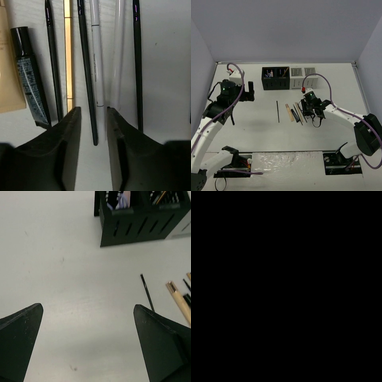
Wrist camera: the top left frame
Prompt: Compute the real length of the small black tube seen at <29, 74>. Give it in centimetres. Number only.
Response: 9.6

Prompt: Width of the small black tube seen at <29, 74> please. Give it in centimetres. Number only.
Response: 1.8

